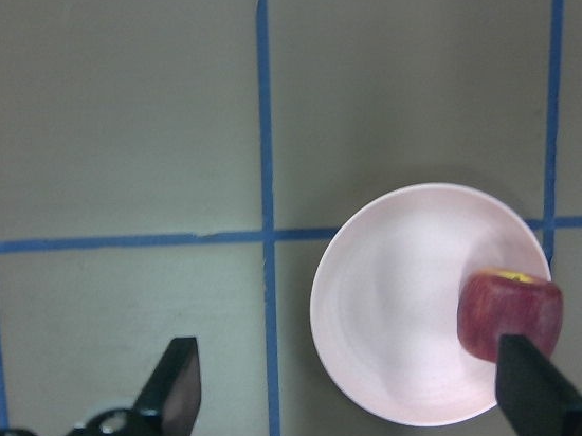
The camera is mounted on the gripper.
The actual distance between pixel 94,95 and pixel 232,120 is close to 11.4 cm.
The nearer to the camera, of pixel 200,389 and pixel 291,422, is pixel 200,389.
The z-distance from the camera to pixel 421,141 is 40.9 cm.
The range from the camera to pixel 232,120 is 41.2 cm.
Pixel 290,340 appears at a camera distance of 42.7 cm.
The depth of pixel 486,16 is 39.9 cm.
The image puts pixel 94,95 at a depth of 41.3 cm.
